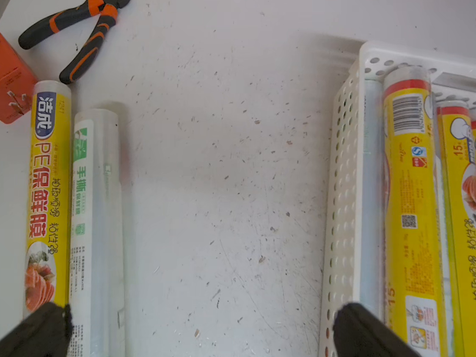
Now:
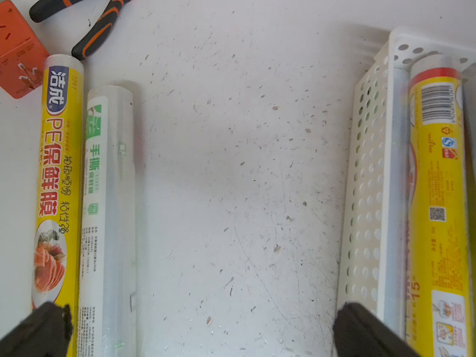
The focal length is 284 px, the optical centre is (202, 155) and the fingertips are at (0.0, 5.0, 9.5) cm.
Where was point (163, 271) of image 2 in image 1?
[151, 286]
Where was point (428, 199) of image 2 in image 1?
[400, 207]
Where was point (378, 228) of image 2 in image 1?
[353, 237]
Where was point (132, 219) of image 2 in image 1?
[119, 237]
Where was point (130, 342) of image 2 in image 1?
out of view
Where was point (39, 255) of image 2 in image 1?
[29, 277]
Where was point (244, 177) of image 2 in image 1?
[228, 191]
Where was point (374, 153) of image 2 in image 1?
[349, 163]
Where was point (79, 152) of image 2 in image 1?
[67, 174]
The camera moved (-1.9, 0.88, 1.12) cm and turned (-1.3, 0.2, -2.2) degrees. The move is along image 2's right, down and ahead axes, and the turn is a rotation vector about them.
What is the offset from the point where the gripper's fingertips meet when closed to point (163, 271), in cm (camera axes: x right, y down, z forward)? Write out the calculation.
Same point in image 1: (151, 286)
Lens distortion: small
With the camera's turn undone = (151, 286) rotated by (1.3, -0.2, 2.2) degrees = (146, 276)
Disparity in x = 146 - 163 = -17 px
Pixels from centre = 146 - 202 = -56 px
Depth = (focal length * move right - pixels from centre * move ahead) / disparity = (284 * (-1.9) - (-56) * 1.12) / (-17) = (-539.6 - (-62.72)) / (-17) = -476.88 / (-17) = 28.1 cm
Right of the camera: about -3.9 cm
Down from the camera: about 10.7 cm
Offset = (right, down, depth) - fingertips = (-3.9, 10.7, 28.1) - (0.0, 5.0, 9.5) = (-3.9, 5.7, 18.6) cm
If I closed now, would that point be between the fingertips? no
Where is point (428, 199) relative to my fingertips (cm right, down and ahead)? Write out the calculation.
Same point in image 1: (400, 207)
Lens distortion: small
With the camera's turn undone = (400, 207) rotated by (1.3, -0.2, 2.2) degrees = (396, 208)
Disparity in x = 396 - 428 = -32 px
Pixels from centre = 396 - 202 = 194 px
Depth = (focal length * move right - pixels from centre * move ahead) / disparity = (284 * (-1.9) - 194 * 1.12) / (-32) = (-539.6 - 217.28) / (-32) = -756.88 / (-32) = 23.7 cm
Right of the camera: about 18.9 cm
Down from the camera: about 3.4 cm
Offset = (right, down, depth) - fingertips = (18.9, 3.4, 23.7) - (0.0, 5.0, 9.5) = (18.9, -1.6, 14.2) cm
If I closed now, would that point be between the fingertips? no
